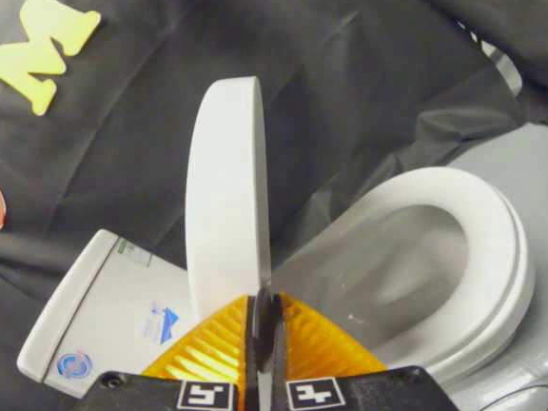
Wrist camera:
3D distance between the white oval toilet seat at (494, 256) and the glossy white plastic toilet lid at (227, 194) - 0.28 metres
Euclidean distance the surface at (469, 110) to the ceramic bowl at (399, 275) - 0.76 metres
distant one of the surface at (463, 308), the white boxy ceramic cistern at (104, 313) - the white boxy ceramic cistern at (104, 313)
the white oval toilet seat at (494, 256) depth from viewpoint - 0.25 metres
